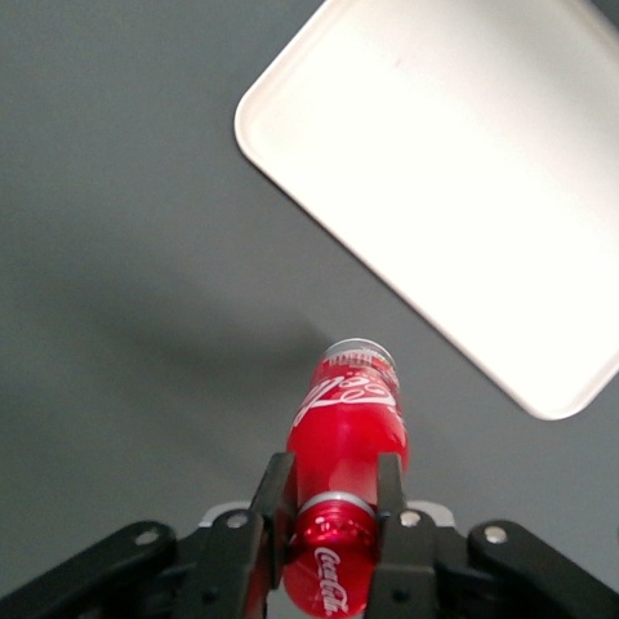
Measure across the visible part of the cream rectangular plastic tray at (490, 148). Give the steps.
Physical size ≈ 26.3 cm
Edge pixels: (386, 281), (613, 29)
Size in pixels = sqrt((613 - 386)^2 + (281 - 29)^2) = 339 px
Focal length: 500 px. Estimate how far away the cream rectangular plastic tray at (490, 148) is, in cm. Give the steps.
Distance = focal length * physical size / size in pixels = 500 * 26.3 / 339 = 38.8 cm
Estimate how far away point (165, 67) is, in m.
0.362
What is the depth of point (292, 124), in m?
0.375
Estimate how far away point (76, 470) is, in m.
0.399
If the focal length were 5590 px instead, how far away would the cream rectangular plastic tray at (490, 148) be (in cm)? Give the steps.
Distance = focal length * physical size / size in pixels = 5590 * 26.3 / 339 = 433.7 cm
